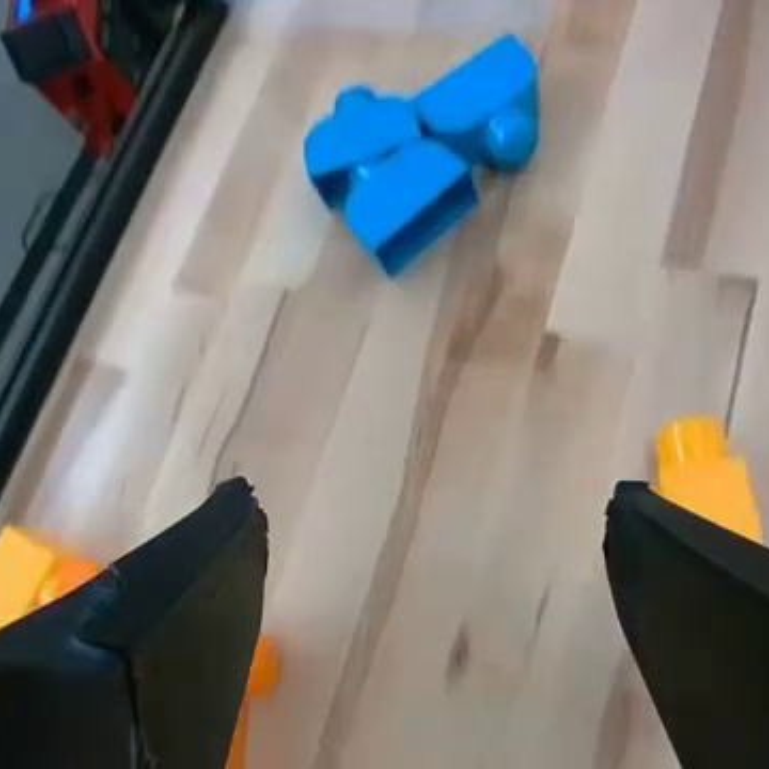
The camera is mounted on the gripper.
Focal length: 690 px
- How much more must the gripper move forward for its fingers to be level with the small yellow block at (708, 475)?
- Around 13.8 centimeters forward.
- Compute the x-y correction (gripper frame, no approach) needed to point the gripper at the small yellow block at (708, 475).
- Move the gripper 11.5 centimeters to the right and 6.4 centimeters down.
